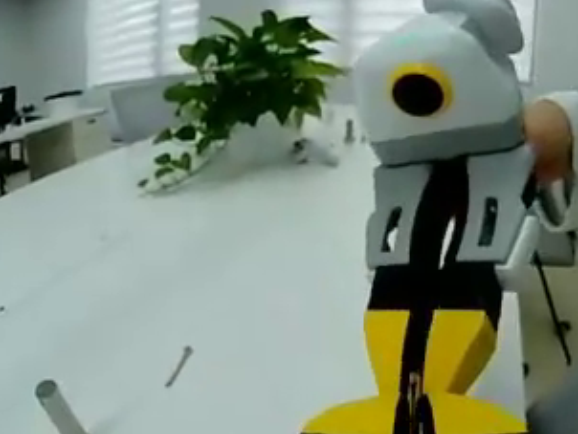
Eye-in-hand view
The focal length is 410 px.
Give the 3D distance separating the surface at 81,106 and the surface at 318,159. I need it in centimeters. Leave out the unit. 339
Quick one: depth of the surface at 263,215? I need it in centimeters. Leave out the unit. 67
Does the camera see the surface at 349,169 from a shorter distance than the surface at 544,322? yes
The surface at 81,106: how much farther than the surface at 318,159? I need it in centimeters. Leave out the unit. 248
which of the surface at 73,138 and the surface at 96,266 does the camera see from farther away surface at 73,138
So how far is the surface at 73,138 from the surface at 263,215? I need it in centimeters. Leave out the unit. 277
